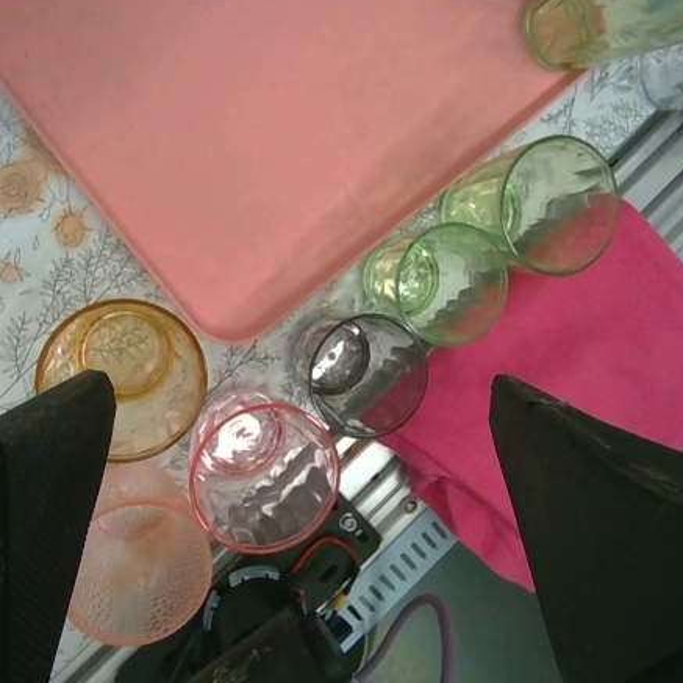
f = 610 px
How far am I from the salmon-pink tray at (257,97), measured at the fingertips?
29.2 centimetres
Test item: indicate whether the magenta cloth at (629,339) is located left or right of the gripper.
right
How far ahead along the tool axis is the magenta cloth from the TCP?
18.9 centimetres
